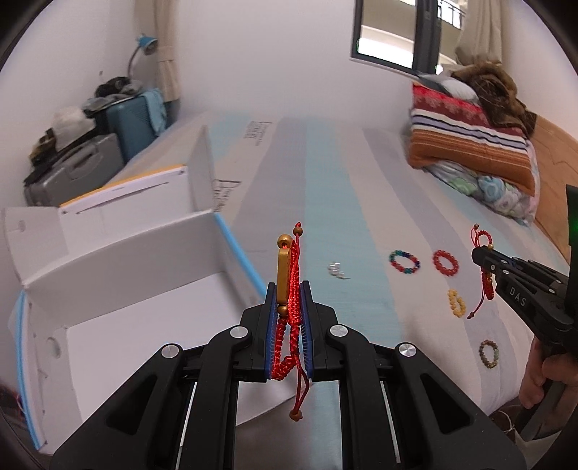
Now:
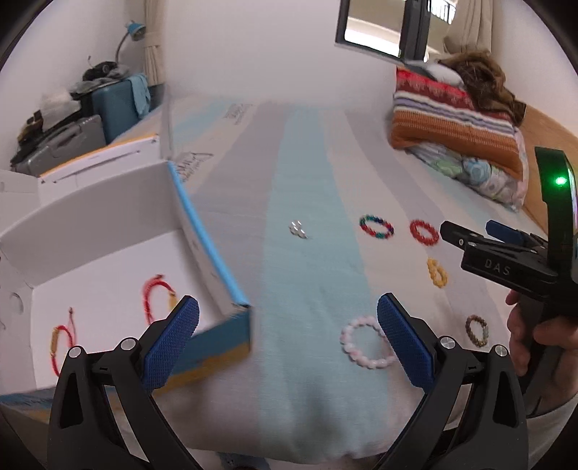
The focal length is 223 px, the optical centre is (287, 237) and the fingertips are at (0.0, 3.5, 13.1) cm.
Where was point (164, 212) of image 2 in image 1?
[208, 257]
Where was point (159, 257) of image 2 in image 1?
[204, 300]
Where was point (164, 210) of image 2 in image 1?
[209, 256]
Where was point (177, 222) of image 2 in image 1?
[221, 266]
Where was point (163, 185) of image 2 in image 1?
[207, 234]
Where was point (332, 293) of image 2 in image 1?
[369, 330]
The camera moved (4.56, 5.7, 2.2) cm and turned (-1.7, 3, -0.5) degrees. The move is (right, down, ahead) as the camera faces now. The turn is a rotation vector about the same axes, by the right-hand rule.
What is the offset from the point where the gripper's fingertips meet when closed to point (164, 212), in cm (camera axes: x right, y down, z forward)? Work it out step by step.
Match in image 1: (208, 257)
Lens distortion: too large to triangulate
Estimated depth: about 29.0 cm
Right of the camera: about -18.1 cm
Down from the camera: about -3.7 cm
Offset = (right, down, depth) - fingertips = (-18.1, -3.7, 29.0) - (0.0, 3.5, 13.1) = (-18.1, -7.2, 15.9) cm
Between the fingers? no
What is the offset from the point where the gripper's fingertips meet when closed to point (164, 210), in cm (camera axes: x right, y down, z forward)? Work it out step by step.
Match in image 1: (209, 256)
Lens distortion: too large to triangulate
Estimated depth: about 28.9 cm
Right of the camera: about -17.9 cm
Down from the camera: about -3.9 cm
Offset = (right, down, depth) - fingertips = (-17.9, -3.9, 28.9) - (0.0, 3.5, 13.1) = (-17.9, -7.4, 15.8) cm
Between the fingers? no
